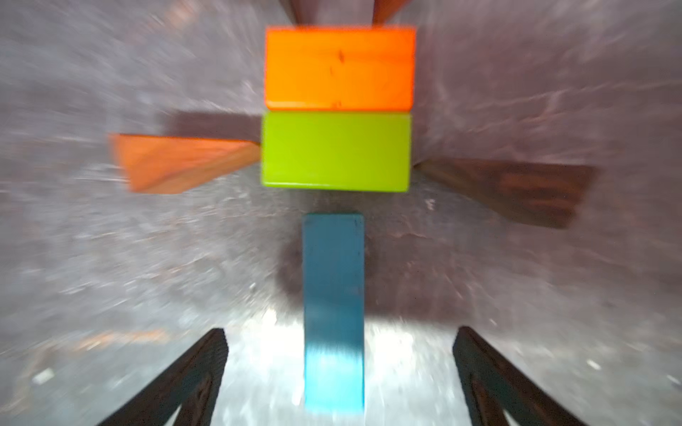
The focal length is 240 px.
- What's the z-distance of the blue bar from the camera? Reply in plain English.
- The depth is 11.5 cm.
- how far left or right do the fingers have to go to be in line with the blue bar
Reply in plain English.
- 0.2 cm to the left or so.
